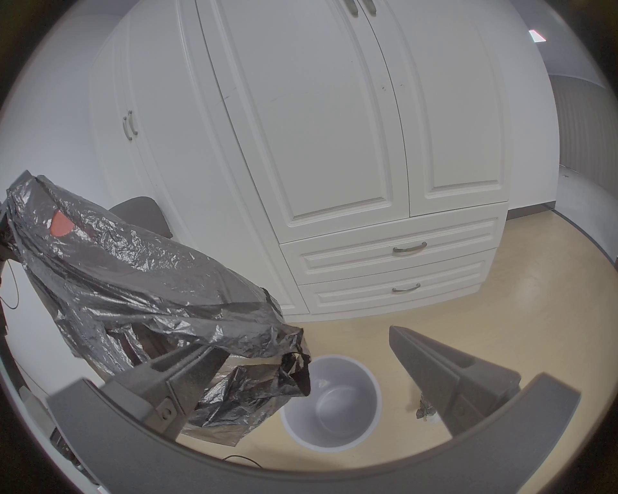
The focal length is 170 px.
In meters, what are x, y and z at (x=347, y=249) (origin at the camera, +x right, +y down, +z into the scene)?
(0.116, 0.006, 0.502)

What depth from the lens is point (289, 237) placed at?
1.654 ft

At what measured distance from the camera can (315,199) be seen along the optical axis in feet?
1.423

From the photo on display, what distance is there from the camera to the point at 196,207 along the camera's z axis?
0.481 metres

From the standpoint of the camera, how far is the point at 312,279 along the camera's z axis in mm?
587

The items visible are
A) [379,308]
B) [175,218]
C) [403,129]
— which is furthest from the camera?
[379,308]

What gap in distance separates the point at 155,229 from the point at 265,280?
0.455 metres

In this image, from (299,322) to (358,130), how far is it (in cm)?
77.8

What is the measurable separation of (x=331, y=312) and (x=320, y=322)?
0.100 meters

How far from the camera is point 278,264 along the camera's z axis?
0.566 metres

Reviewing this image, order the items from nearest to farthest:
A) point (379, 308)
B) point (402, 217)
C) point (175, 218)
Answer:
point (402, 217)
point (175, 218)
point (379, 308)

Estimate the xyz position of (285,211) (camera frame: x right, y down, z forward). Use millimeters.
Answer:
(-67, -99, 461)

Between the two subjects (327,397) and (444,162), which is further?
(327,397)

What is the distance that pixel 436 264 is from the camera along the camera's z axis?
49.2cm

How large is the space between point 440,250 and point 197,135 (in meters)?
0.816

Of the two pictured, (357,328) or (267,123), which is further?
(357,328)

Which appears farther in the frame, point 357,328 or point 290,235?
point 357,328

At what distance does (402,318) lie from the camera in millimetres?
621

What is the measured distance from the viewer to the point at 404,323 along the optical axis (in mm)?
599

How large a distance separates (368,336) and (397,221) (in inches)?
18.48

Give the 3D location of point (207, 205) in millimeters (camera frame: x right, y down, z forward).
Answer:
(-323, -133, 472)

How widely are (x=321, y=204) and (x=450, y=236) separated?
42.1 cm

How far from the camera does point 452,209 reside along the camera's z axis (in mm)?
388
